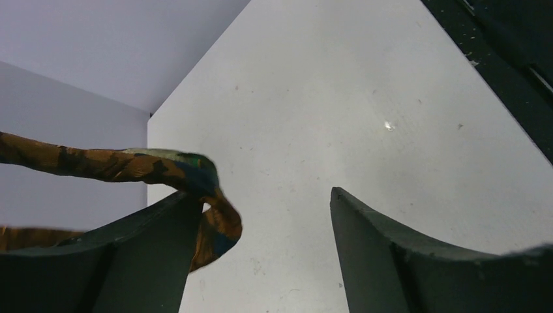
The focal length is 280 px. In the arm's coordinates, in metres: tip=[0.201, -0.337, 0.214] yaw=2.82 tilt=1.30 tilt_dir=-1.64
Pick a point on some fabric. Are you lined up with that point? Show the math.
Fabric: pixel (181, 169)
Going straight down, the gripper lands at: (404, 222)
Gap right in the image ≈ -0.007 m
Gap up in the image ≈ 0.004 m
Image right, in the arm's axes = (cos(yaw), sin(yaw)) = (cos(2.82), sin(2.82)) = (-0.949, 0.316)
Image up, in the arm's axes = (-sin(yaw), cos(yaw)) = (-0.316, -0.949)
Move = gap right · image right + gap up · image up = -0.007 · (-0.949, 0.316) + 0.004 · (-0.316, -0.949) = (0.005, -0.006) m
Goal = tip + move = (0.201, -0.337) + (0.005, -0.006) = (0.206, -0.343) m
Distance to move = √(0.005² + (-0.006)²) = 0.008 m
Lined up (within 0.02 m)? 0.008 < 0.02, so yes
